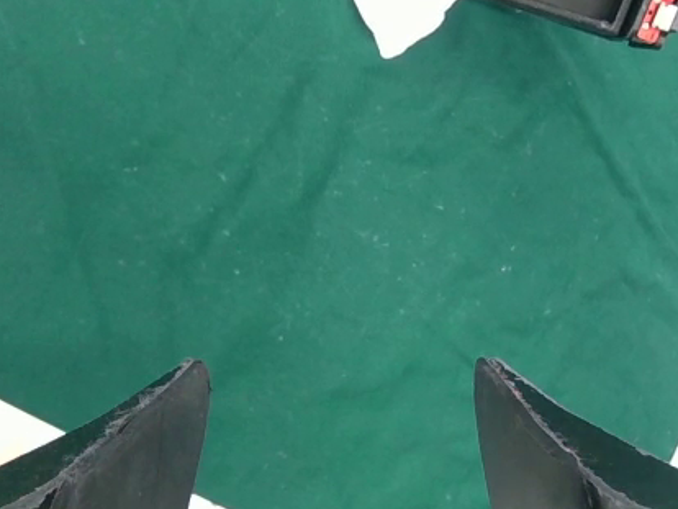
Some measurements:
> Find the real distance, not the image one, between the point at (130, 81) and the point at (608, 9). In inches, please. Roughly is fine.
8
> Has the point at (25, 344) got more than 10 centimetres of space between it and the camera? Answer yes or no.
Yes
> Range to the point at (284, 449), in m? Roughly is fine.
0.31
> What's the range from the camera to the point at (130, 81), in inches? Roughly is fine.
10
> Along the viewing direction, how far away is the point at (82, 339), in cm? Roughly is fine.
25
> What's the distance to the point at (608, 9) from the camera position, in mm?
257
